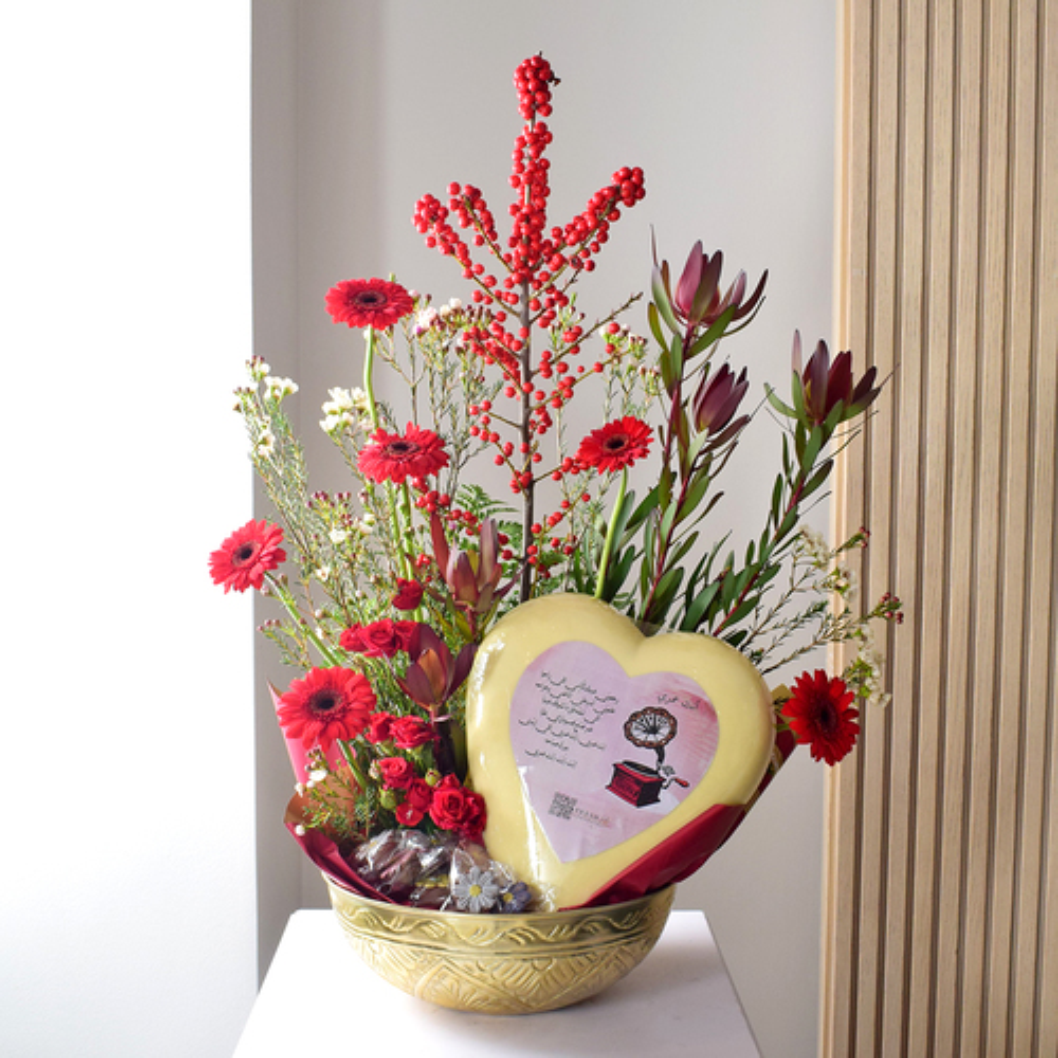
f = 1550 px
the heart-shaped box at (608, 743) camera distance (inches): 43.2
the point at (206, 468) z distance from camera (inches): 62.2
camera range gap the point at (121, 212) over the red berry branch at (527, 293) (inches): 17.1
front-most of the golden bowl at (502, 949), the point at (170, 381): golden bowl at (502, 949)
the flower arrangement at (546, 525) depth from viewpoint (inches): 46.3
